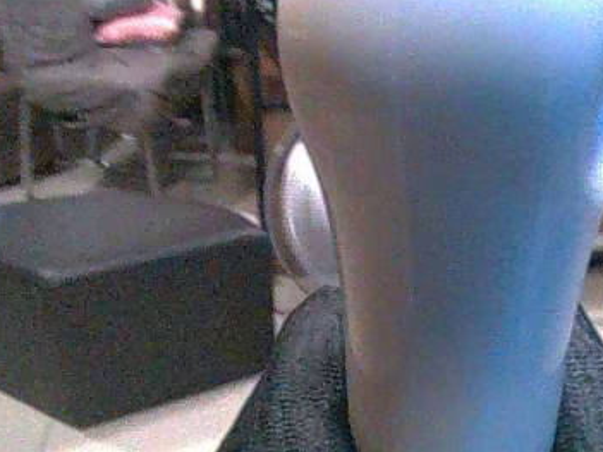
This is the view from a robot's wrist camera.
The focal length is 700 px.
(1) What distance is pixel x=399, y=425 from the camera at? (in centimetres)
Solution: About 6.0 centimetres from the camera.
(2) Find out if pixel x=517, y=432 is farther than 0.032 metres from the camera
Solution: yes
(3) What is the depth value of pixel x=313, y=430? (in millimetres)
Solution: The depth is 62 millimetres.
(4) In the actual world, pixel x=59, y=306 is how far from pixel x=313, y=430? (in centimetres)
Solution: The distance is about 103.6 centimetres.
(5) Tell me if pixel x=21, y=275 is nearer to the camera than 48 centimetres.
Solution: no
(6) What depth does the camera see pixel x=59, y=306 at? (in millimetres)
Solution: 1034 millimetres or so.
